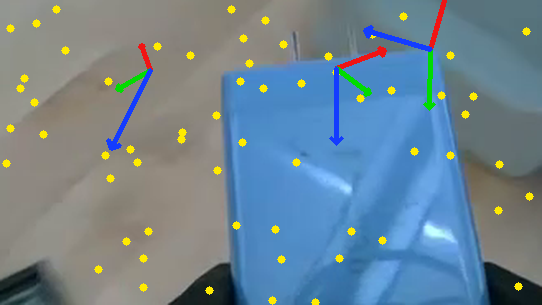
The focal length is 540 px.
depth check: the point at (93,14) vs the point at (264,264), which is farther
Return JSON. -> {"result": "point at (93,14)"}
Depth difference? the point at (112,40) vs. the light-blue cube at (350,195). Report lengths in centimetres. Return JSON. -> {"result_cm": 23.5}
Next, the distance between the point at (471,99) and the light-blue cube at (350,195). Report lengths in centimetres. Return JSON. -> {"result_cm": 23.5}
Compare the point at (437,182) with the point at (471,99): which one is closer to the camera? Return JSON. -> {"result": "point at (437,182)"}
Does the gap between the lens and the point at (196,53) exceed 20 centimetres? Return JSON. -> {"result": true}
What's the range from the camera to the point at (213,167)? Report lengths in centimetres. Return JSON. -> {"result_cm": 29.6}
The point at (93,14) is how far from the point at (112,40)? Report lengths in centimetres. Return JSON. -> {"result_cm": 2.4}
